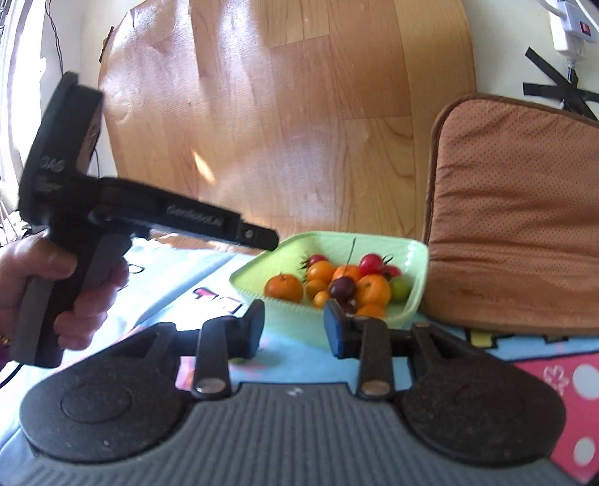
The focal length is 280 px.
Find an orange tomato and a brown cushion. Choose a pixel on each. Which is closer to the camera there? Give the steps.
Orange tomato: pixel (373, 291), depth ≈ 25.1 cm
Brown cushion: pixel (512, 221), depth ≈ 28.1 cm
Depths: 25.1 < 28.1
Closer to the camera: orange tomato
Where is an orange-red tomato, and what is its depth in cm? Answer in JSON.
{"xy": [321, 270], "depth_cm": 31.2}
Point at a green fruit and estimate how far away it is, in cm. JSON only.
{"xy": [400, 286], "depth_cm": 26.3}
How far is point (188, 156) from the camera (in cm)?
48.5
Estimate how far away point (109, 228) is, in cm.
13.0
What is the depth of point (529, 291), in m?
0.23
